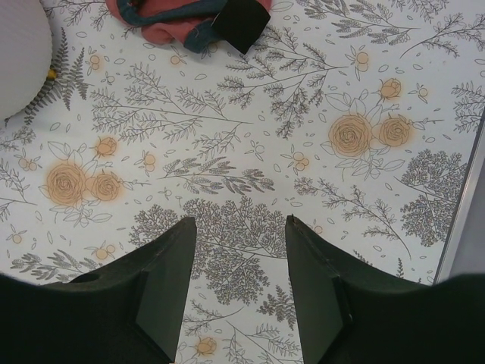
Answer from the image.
Query: How far is the white divided bowl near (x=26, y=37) from where the fingertips are, in centimetres? Round it. Format: JSON
Result: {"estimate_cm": 23}
